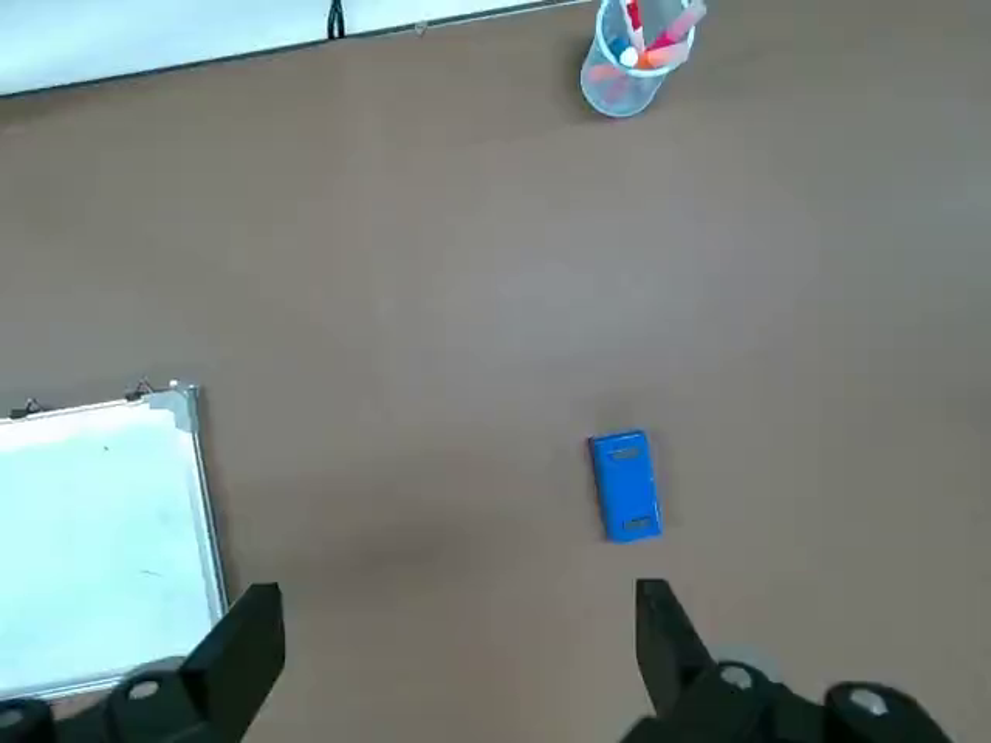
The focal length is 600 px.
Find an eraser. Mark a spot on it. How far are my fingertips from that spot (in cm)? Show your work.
Where the fingertips would meet: at (464, 584), depth: about 15.6 cm
Eraser: at (626, 485), depth: about 60.2 cm
Forward = object depth - fingertip depth = 60.2 - 15.6 = 44.6 cm
Right of the fingertips: about 13.8 cm
Down from the fingertips: about 5.7 cm
Distance = sqrt(forward^2 + right^2 + down^2) = sqrt(44.6^2 + 13.8^2 + 5.7^2) = 47.0 cm
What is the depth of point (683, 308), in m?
0.631
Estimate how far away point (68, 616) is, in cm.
62.2
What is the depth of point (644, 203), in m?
0.628
